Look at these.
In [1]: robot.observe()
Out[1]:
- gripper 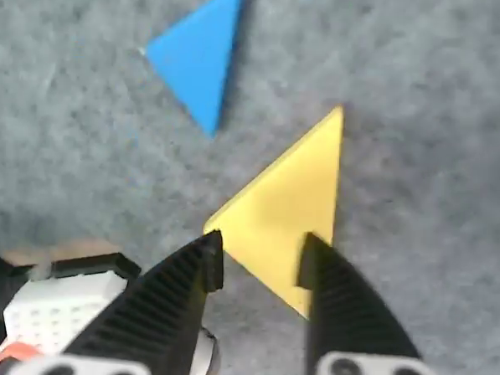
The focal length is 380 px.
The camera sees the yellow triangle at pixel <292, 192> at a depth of 0.136 m.
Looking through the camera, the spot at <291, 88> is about 0.121 m away.
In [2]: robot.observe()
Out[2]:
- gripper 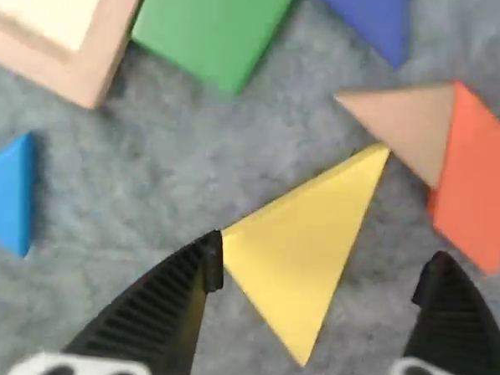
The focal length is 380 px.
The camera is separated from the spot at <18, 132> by 0.126 m.
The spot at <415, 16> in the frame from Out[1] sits 0.107 m from the camera.
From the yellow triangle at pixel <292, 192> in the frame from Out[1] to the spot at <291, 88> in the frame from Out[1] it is 0.036 m.
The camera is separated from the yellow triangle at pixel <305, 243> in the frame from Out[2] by 0.139 m.
